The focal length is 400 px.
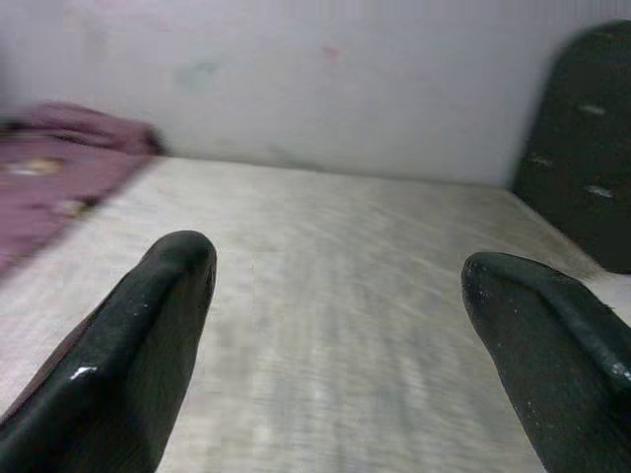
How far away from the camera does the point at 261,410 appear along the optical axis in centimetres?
54.0

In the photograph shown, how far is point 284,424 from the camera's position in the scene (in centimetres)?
52.5

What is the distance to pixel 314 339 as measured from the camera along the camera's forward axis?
2.211 ft

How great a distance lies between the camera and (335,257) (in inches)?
35.71

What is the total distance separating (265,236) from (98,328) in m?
0.902

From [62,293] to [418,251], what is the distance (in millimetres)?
752

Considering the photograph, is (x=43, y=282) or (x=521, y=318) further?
(x=43, y=282)

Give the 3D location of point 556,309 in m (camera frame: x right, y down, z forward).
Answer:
(0.042, 0.013, 0.070)

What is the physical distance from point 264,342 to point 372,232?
48.7cm

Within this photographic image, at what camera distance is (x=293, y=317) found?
2.353ft

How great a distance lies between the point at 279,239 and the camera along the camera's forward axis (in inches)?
37.50

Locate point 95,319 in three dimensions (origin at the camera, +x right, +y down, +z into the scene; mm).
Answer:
(-37, 14, 66)

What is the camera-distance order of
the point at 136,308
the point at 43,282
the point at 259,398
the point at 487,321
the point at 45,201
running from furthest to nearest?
the point at 45,201 → the point at 43,282 → the point at 259,398 → the point at 487,321 → the point at 136,308

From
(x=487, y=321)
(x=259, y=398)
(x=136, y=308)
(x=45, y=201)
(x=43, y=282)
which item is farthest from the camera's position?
(x=45, y=201)

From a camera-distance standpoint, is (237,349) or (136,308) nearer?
(136,308)

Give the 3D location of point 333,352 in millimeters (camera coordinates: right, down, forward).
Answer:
(25, 189, 653)

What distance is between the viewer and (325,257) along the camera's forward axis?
0.902 meters

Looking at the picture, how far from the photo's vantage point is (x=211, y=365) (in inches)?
23.74

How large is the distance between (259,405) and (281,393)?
0.035m

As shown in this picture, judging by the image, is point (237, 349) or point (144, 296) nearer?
point (144, 296)

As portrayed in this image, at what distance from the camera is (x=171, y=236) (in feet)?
0.323

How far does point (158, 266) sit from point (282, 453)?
0.485 meters

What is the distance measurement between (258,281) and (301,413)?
0.315 metres
